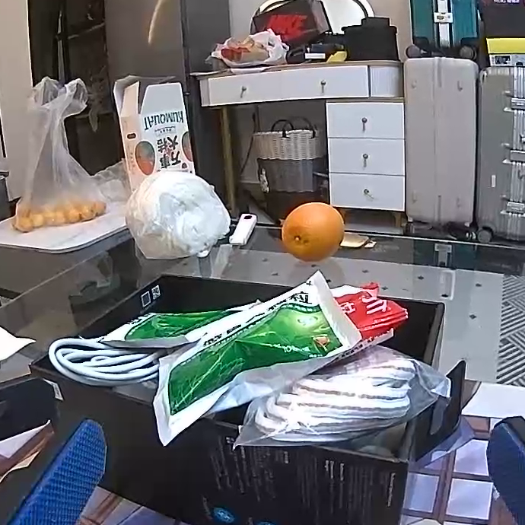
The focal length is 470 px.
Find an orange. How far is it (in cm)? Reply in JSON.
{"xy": [314, 229], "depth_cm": 48.1}
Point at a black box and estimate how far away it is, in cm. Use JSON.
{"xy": [314, 504], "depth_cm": 15.8}
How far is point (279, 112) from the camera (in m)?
2.416
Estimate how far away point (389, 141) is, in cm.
187.9
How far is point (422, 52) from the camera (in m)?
1.698
